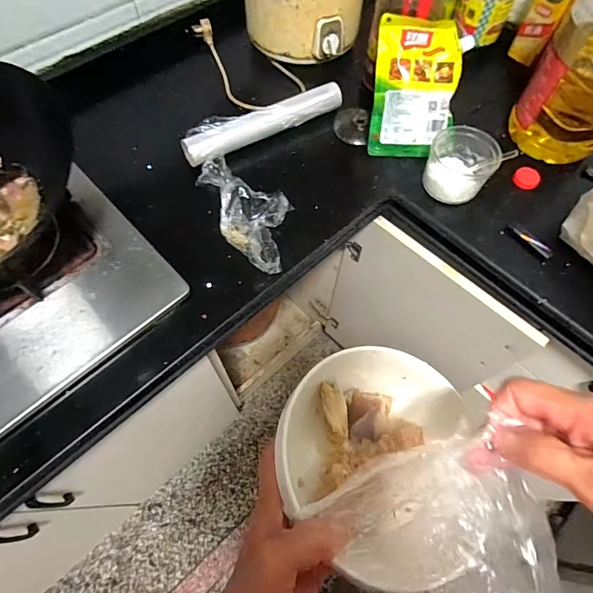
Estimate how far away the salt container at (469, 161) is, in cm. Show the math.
Edge pixels: (427, 193), (490, 134)
Real size ≈ 14.2 cm
Size in the image = sqrt((490 - 427)^2 + (193 - 134)^2) = 86 px
Focal length ≈ 390 px
Distance from the camera = focal length * real size / size in the image = 390 * 14.2 / 86 = 64.4 cm
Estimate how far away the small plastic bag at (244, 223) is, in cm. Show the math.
Edge pixels: (196, 182), (280, 259)
Real size ≈ 18.1 cm
Size in the image = sqrt((280 - 196)^2 + (259 - 182)^2) = 114 px
Distance from the camera = focal length * real size / size in the image = 390 * 18.1 / 114 = 61.9 cm
